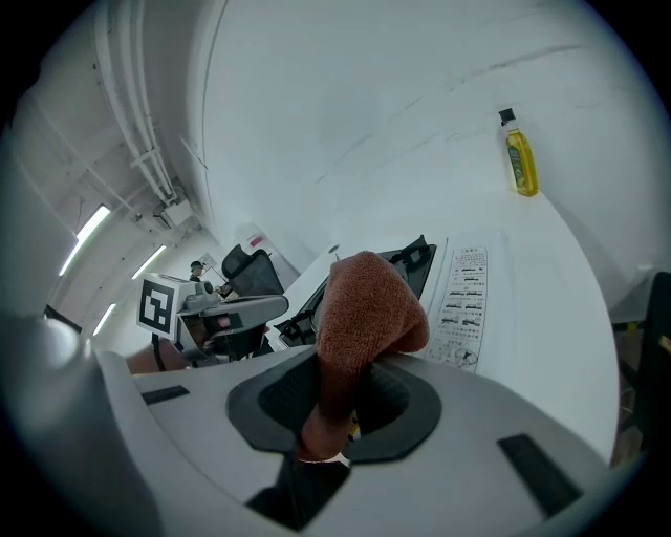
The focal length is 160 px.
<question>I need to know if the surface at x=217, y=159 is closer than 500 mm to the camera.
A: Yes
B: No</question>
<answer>B</answer>
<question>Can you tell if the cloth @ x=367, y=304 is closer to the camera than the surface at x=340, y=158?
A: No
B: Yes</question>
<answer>B</answer>
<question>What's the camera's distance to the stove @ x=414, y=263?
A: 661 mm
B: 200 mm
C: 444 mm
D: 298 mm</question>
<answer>B</answer>
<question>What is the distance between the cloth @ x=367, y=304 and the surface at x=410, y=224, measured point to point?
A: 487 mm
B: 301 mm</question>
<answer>A</answer>
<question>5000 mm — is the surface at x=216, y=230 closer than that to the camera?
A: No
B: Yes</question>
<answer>B</answer>
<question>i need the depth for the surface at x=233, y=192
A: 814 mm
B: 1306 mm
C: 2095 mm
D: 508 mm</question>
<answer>B</answer>
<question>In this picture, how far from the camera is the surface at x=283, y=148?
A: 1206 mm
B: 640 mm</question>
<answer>B</answer>
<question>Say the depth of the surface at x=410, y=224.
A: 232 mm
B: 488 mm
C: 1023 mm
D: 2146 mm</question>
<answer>B</answer>
